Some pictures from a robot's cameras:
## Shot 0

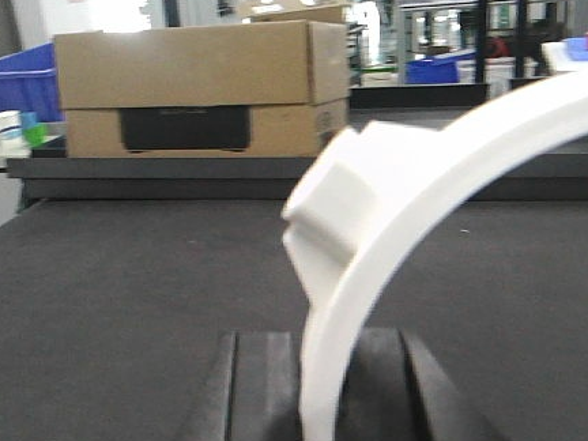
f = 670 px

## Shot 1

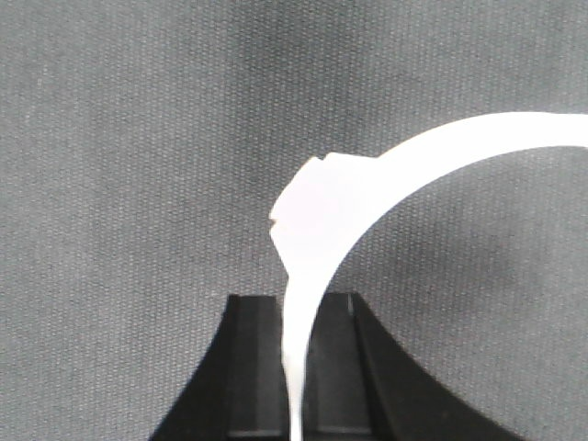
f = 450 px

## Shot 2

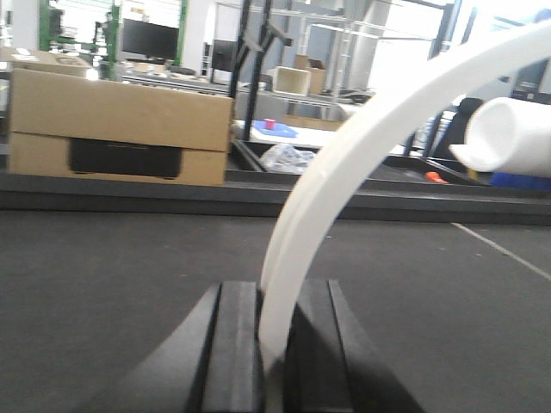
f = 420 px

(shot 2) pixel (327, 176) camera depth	8.9 cm
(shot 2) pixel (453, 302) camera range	84.1 cm
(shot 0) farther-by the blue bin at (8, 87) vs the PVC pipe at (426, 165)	169.8 cm
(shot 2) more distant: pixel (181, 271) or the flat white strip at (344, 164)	pixel (181, 271)
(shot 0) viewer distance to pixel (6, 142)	173.5 cm
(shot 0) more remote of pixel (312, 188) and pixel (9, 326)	pixel (9, 326)
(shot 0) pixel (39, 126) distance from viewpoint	173.0 cm
